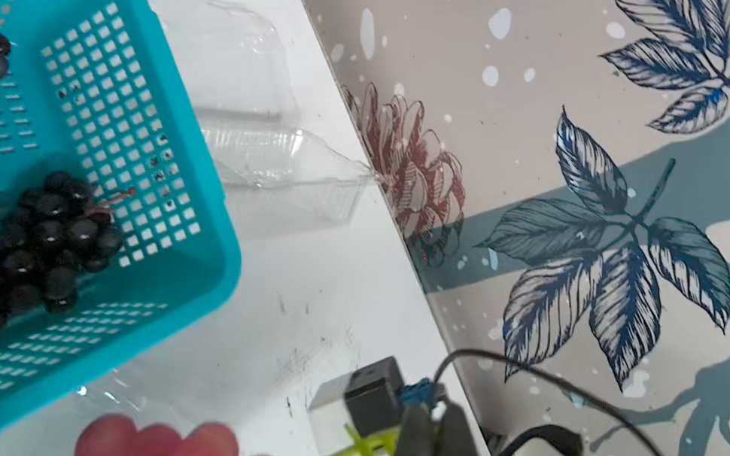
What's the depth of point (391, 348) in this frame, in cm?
~63.7 cm
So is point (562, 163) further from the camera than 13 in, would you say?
Yes
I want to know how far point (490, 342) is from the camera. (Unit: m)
~0.736 m
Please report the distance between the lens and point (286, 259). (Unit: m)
~0.553 m
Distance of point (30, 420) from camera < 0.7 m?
Yes
